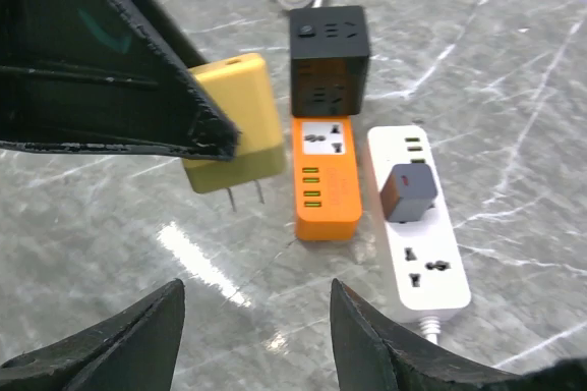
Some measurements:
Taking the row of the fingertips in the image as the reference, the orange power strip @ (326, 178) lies above it.
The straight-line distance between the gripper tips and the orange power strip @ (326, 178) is 18.2 cm.
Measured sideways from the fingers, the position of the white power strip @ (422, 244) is 11.4 cm right.
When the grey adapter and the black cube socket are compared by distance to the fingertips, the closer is the grey adapter.
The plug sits 6.7 cm from the gripper's fingertips.
